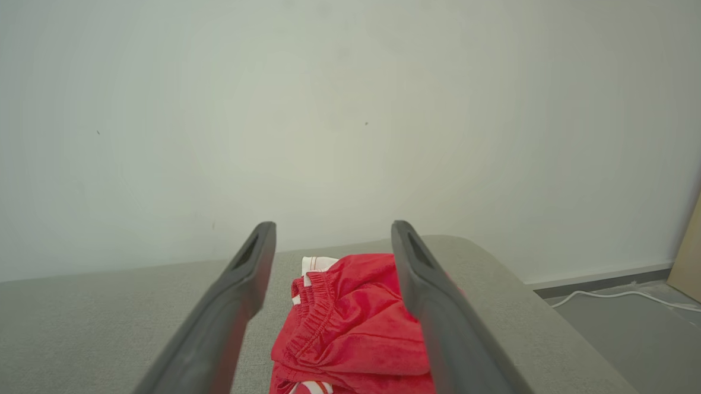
Say the depth of the garment @ (349, 336).

9.3 inches

Which object lies further away from the lens, the point at (315, 244) or the point at (355, 264)?

the point at (315, 244)

Order the point at (517, 35) and the point at (579, 158) by distance to the camera: which is closest?

the point at (517, 35)

How far from the point at (355, 264) is the point at (315, 244)?

15.3 inches

Taking depth into account, what's the distance between the garment @ (349, 336) and the point at (32, 187)?

30.1 inches

What distance is there between the point at (579, 158) and the point at (240, 267)?

34.0 inches

